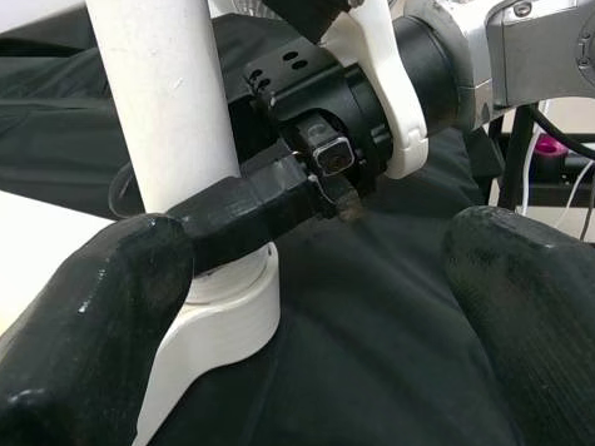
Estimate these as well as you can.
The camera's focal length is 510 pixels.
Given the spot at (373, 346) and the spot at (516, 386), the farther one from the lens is the spot at (373, 346).
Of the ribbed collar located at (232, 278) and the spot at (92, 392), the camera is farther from the ribbed collar located at (232, 278).
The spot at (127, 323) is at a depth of 0.070 meters.
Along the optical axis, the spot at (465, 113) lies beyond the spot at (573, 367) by 0.131 meters.
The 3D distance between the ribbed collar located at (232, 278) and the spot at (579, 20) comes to 0.156 meters.
